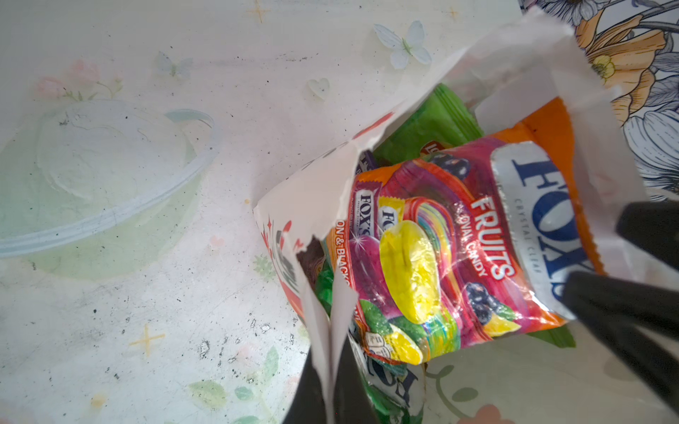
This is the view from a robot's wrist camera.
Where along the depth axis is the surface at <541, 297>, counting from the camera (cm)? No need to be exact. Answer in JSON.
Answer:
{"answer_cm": 11}
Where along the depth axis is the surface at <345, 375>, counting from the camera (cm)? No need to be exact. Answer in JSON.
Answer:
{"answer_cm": 7}
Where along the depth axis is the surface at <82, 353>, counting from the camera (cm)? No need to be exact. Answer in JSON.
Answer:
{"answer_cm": 25}
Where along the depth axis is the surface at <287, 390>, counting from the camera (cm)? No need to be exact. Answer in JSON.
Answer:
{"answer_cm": 30}
